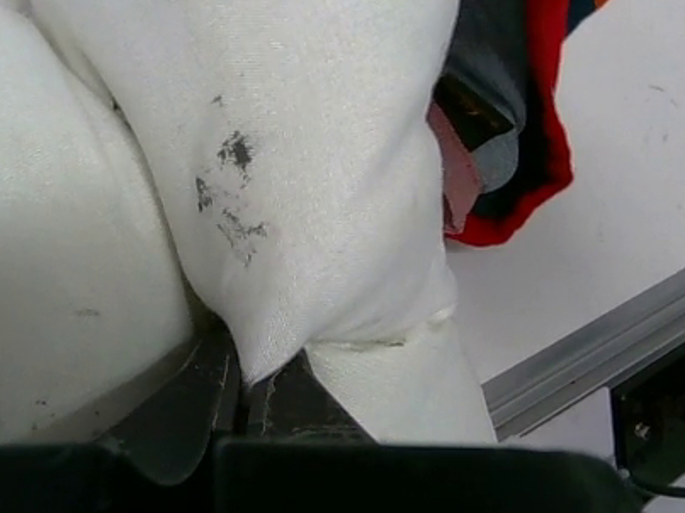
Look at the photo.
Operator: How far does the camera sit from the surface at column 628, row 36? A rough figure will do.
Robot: Approximately 46 centimetres.
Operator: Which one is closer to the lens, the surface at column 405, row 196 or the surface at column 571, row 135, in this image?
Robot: The surface at column 405, row 196.
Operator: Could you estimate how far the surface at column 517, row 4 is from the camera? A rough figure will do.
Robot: Approximately 31 centimetres.
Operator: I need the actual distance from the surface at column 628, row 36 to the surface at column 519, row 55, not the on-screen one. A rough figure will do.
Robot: Approximately 19 centimetres.
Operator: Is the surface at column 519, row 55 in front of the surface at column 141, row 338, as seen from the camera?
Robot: No.
